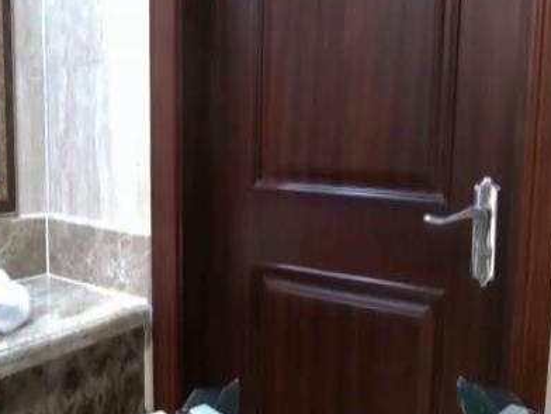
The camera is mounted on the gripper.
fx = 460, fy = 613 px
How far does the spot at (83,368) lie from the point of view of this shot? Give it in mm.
970 millimeters, roughly.
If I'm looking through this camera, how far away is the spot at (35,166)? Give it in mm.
The depth is 1259 millimeters.
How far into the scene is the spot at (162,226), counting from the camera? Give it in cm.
It's 106.0 centimeters away.
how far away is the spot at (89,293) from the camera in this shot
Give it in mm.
1125 millimeters or so.
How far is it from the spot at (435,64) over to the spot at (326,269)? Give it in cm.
Approximately 38.4 centimeters.
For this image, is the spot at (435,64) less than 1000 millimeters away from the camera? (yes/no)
Yes
